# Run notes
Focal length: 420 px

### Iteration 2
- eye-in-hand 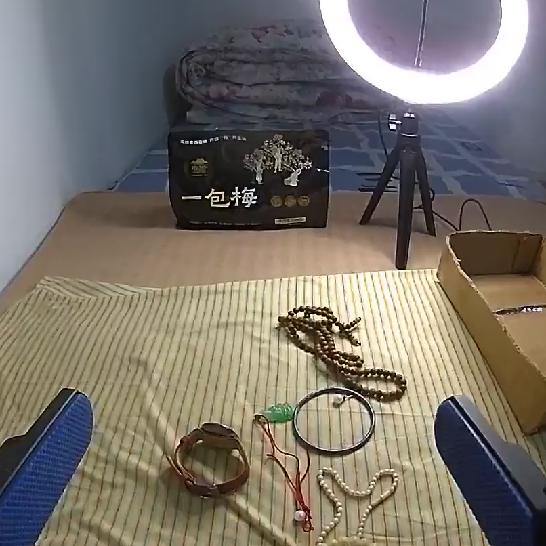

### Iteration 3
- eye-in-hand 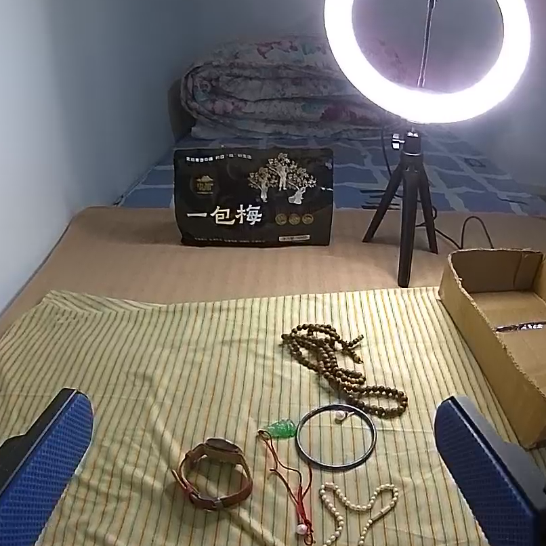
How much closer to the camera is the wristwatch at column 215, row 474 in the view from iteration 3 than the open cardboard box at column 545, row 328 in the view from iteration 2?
89 millimetres.

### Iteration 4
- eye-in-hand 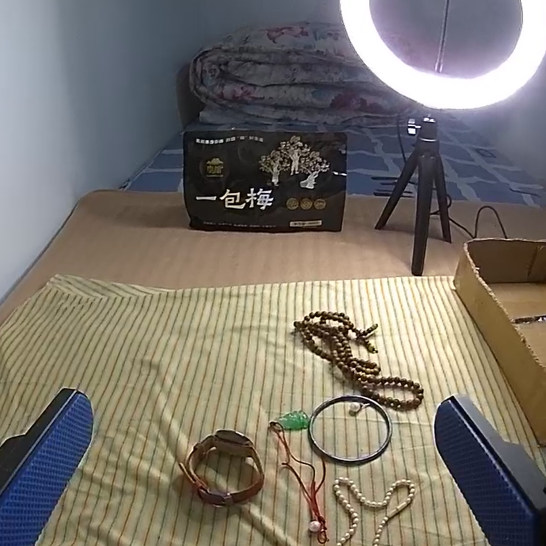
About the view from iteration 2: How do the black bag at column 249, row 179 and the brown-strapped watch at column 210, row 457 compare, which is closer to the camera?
The brown-strapped watch.
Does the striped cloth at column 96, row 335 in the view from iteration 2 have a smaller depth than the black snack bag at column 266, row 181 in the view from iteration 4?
Yes.
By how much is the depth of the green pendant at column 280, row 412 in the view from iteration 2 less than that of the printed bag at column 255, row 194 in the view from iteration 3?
260 millimetres.
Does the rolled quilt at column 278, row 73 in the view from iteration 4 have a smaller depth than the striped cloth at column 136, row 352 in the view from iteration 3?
No.
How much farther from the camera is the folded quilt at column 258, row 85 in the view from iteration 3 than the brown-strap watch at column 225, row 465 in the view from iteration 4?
881 millimetres.
